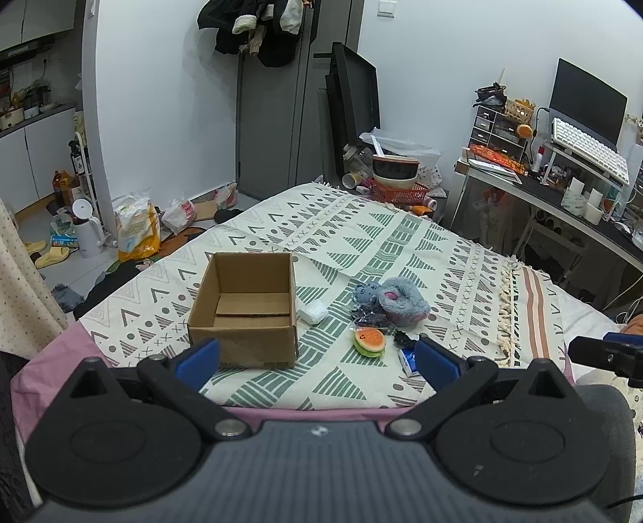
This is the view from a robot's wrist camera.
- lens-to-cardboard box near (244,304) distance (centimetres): 57
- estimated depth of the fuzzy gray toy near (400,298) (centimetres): 54
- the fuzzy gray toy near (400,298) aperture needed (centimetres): 7
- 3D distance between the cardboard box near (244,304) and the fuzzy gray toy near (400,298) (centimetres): 30
